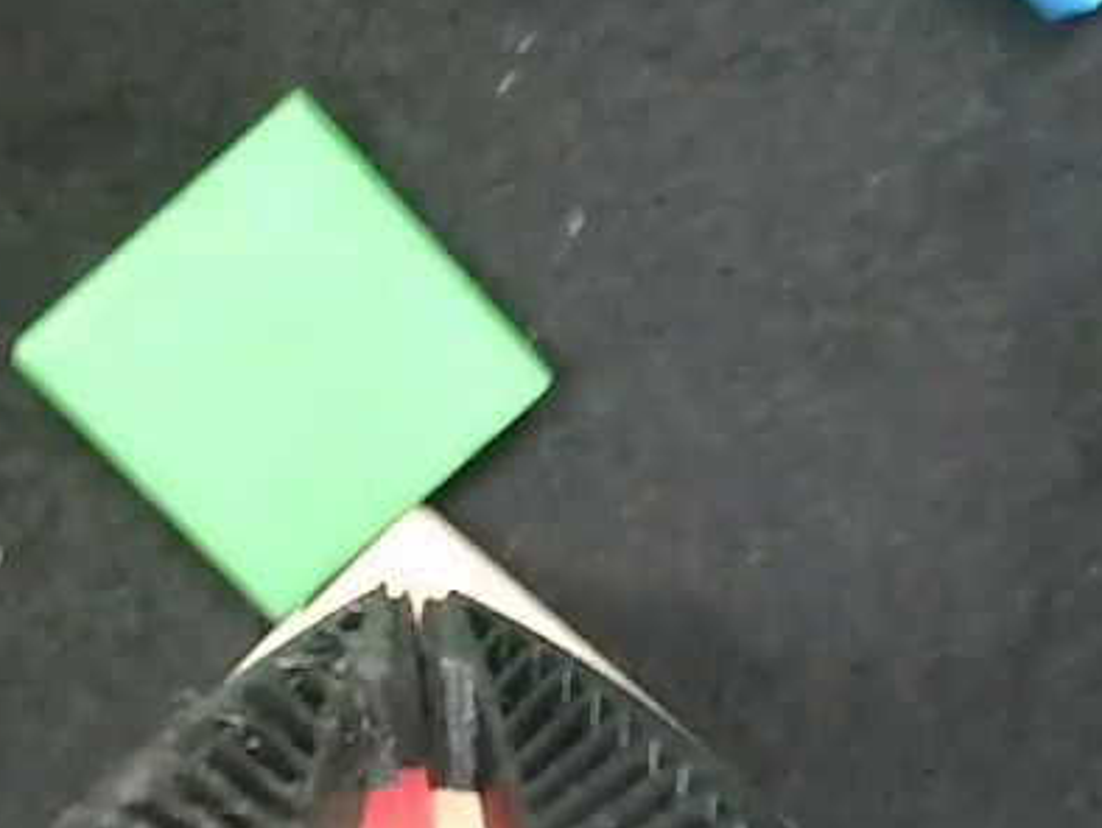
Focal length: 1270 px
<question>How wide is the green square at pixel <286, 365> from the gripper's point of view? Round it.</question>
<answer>Roughly 4 centimetres</answer>
